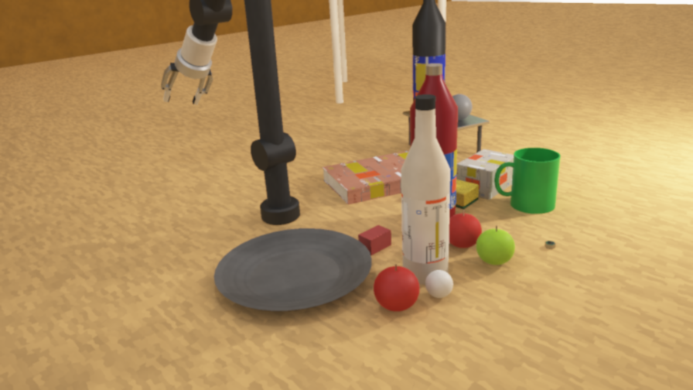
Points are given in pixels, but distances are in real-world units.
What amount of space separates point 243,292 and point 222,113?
124.7cm

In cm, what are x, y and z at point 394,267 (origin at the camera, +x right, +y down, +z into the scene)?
(7.3, 10.9, 81.8)

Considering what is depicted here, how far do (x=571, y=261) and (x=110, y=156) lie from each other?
1.294 meters

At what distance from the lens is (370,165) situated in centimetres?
131.1

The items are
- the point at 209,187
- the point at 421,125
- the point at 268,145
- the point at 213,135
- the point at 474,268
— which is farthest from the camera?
the point at 213,135

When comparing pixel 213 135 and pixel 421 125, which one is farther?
pixel 213 135

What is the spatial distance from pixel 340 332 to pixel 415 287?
0.419ft

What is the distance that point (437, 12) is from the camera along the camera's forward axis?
1389 millimetres

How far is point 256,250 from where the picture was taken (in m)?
0.995

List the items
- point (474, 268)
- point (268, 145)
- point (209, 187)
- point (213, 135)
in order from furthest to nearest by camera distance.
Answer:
point (213, 135)
point (209, 187)
point (268, 145)
point (474, 268)

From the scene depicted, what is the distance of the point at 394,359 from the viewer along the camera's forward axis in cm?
72.4

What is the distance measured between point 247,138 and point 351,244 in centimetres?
81.4

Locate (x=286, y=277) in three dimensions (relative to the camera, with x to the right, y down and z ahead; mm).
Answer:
(-102, 140, 921)

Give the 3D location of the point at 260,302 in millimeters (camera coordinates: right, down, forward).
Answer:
(-134, 167, 839)

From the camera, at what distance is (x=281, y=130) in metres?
1.061

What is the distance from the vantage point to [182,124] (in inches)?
74.05

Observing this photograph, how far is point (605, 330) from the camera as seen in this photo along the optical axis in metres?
0.752

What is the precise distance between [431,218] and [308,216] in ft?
1.234

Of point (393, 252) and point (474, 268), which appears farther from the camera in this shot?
point (393, 252)

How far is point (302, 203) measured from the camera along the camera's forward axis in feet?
3.961

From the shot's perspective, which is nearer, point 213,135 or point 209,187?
point 209,187

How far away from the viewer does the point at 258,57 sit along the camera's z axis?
99.1 cm

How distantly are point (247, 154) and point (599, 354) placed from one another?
42.89 inches
